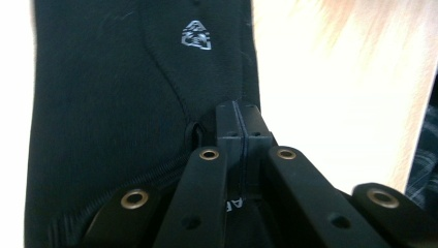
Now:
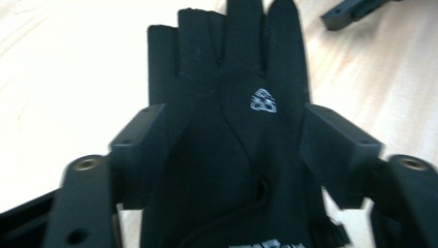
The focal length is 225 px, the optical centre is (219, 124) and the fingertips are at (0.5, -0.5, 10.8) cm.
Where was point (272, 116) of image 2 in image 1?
[206, 54]
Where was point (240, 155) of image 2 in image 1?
[168, 96]
